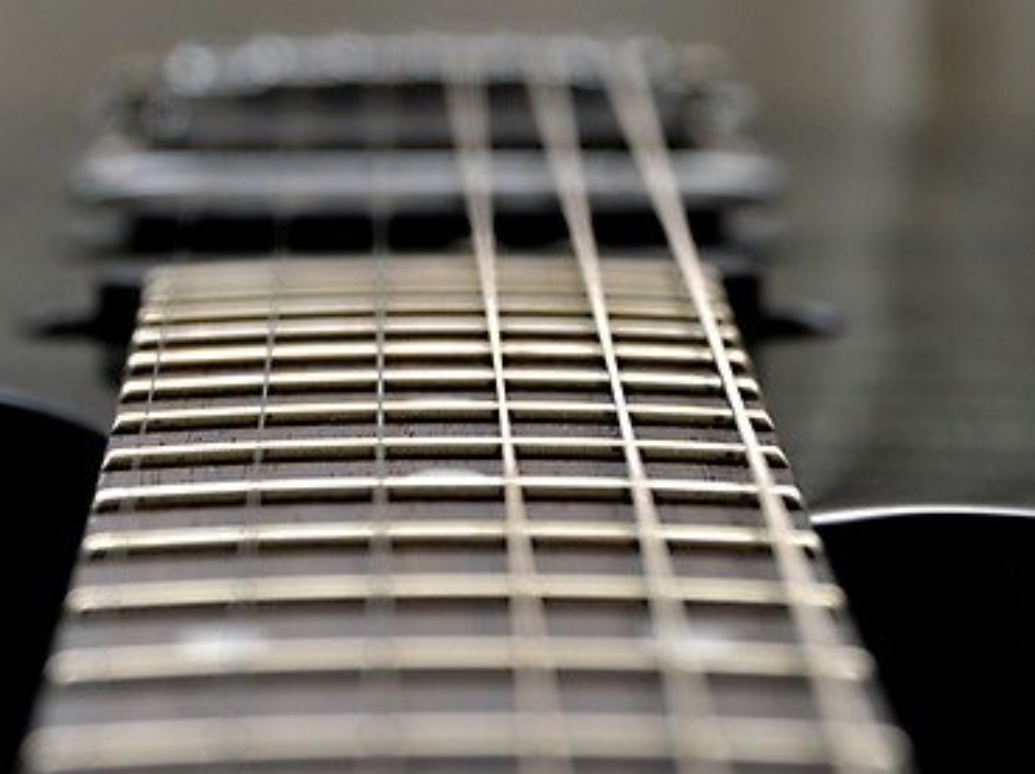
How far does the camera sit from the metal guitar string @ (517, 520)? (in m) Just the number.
0.248

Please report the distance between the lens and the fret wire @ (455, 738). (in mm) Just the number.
215

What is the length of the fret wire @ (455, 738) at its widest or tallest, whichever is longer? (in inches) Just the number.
2.2

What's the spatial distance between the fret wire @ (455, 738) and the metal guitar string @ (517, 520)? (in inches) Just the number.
1.4

